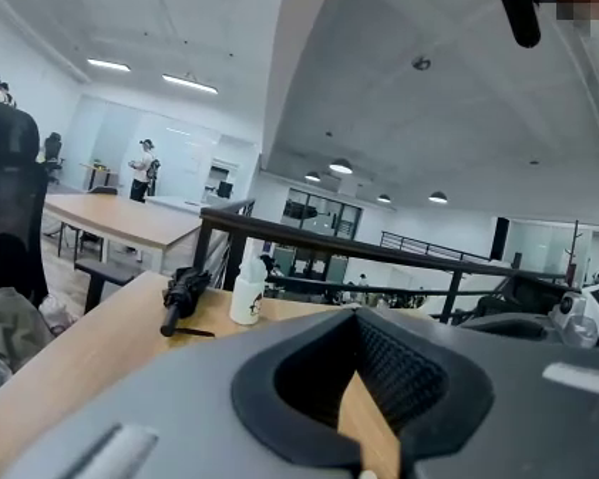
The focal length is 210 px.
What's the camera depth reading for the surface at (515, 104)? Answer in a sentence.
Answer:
From where the picture was taken, the surface at (515, 104) is about 1.77 meters away.
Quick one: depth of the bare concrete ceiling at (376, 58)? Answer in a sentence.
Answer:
The distance from the camera to the bare concrete ceiling at (376, 58) is 2.25 meters.
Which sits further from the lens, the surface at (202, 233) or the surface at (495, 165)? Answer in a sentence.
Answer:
As for the surface at (495, 165) and the surface at (202, 233), the farther away is the surface at (495, 165).
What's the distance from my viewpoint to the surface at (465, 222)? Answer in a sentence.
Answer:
The camera sees the surface at (465, 222) at a depth of 5.02 meters.
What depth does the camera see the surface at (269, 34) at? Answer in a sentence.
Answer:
The distance between the lens and the surface at (269, 34) is 2.53 meters.
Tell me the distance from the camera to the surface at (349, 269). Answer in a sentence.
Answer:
The photo places the surface at (349, 269) at a depth of 7.63 meters.
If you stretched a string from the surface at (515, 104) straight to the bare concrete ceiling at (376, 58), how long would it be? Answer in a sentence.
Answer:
In the real scene, the surface at (515, 104) and the bare concrete ceiling at (376, 58) are separated by 2.38 meters, point to point.
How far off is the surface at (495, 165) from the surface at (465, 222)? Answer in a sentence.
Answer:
As the crow flies, the surface at (465, 222) to the surface at (495, 165) is 2.00 meters.
